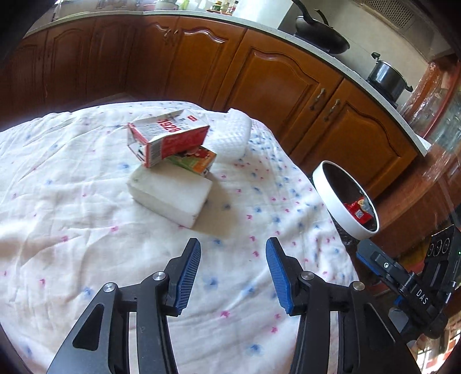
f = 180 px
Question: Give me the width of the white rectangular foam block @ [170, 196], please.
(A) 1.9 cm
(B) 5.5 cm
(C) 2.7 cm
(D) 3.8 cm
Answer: (B) 5.5 cm

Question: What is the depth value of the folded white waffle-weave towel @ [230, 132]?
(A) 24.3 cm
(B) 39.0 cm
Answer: (A) 24.3 cm

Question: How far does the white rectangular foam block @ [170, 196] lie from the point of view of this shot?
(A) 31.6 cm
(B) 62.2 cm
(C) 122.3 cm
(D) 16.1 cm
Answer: (D) 16.1 cm

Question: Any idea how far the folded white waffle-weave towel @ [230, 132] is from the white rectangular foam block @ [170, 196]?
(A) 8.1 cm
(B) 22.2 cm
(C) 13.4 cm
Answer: (C) 13.4 cm

